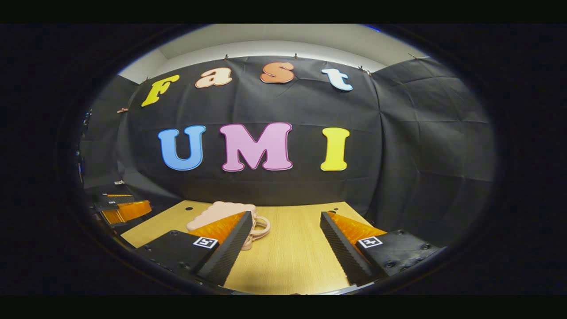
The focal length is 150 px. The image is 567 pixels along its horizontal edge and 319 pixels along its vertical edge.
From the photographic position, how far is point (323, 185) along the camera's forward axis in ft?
2.671

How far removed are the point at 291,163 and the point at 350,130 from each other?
0.439 metres

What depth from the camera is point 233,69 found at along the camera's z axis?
2.100 ft

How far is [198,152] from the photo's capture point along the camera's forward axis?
68.1 centimetres

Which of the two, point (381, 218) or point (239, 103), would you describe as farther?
point (381, 218)

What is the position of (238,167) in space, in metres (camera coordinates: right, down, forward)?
(-0.244, 0.024, 0.726)

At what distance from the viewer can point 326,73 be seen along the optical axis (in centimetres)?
71.8

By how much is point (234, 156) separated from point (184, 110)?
0.479m

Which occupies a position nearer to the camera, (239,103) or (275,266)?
(275,266)

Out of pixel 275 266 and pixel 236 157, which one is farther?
pixel 236 157

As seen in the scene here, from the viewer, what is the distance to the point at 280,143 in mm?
732

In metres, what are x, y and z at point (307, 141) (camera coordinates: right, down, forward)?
(0.130, -0.135, 0.751)

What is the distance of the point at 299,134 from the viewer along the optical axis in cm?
74.1

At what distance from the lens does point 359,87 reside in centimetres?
75.5

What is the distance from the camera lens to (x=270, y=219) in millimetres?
691

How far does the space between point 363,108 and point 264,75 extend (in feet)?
2.246

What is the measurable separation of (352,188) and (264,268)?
2.494 feet

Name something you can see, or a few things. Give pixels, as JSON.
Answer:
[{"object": "suitcase", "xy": [221, 211]}]
